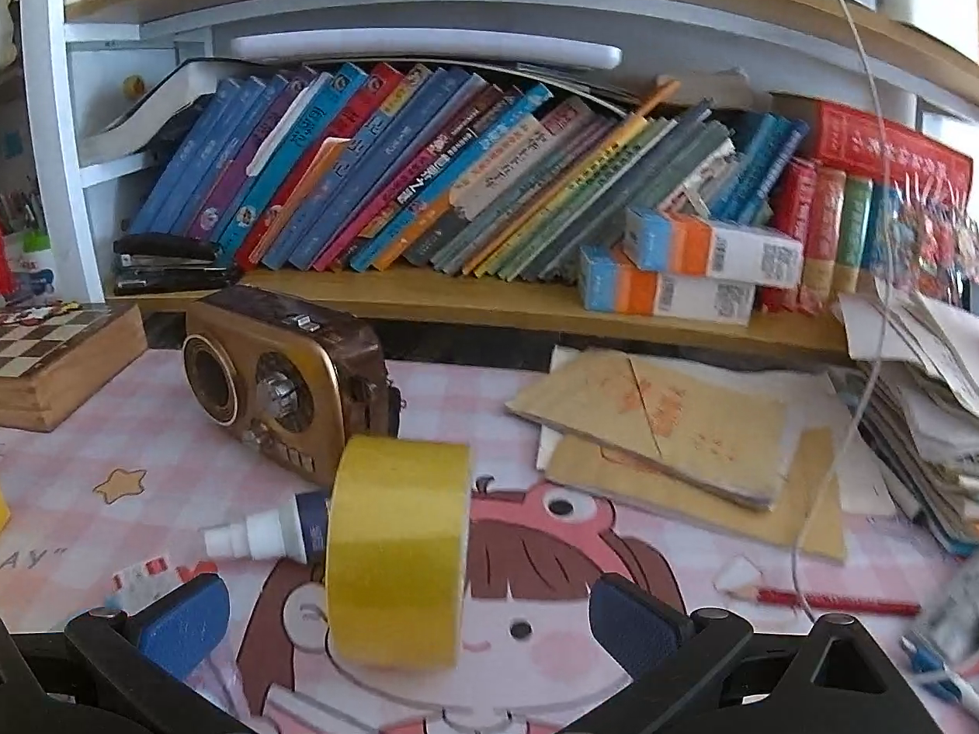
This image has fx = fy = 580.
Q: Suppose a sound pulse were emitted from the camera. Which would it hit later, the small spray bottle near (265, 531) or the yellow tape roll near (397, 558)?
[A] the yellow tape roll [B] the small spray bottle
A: B
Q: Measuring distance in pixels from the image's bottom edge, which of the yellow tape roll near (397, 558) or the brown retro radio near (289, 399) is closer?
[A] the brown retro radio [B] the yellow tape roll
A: B
